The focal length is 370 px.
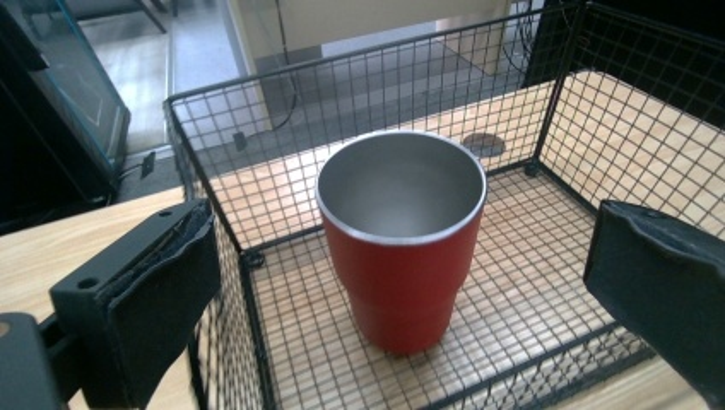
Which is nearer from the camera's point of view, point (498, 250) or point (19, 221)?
point (498, 250)

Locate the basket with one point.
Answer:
(548, 128)

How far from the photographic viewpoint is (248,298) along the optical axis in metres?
0.30

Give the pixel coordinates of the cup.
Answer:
(399, 238)

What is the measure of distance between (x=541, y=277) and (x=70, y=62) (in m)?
1.66

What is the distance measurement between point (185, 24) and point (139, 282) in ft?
10.67

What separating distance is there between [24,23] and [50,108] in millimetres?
289

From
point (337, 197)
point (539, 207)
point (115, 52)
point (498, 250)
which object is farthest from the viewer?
point (115, 52)

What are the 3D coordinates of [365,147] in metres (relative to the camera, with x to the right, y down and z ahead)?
(0.001, -0.033, 0.216)

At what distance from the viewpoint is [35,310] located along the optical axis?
1.039ft

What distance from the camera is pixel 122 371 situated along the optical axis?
5.7cm

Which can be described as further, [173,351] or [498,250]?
[498,250]

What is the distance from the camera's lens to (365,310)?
0.21 meters

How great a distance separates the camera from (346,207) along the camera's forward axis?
0.22 m

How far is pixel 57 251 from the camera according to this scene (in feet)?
1.19

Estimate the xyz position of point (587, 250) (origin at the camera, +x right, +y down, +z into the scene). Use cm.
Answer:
(19.4, 3.9, 31.9)

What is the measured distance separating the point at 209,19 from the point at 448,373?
10.317 ft

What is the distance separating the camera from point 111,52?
2.45m

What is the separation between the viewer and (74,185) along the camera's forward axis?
1.14m
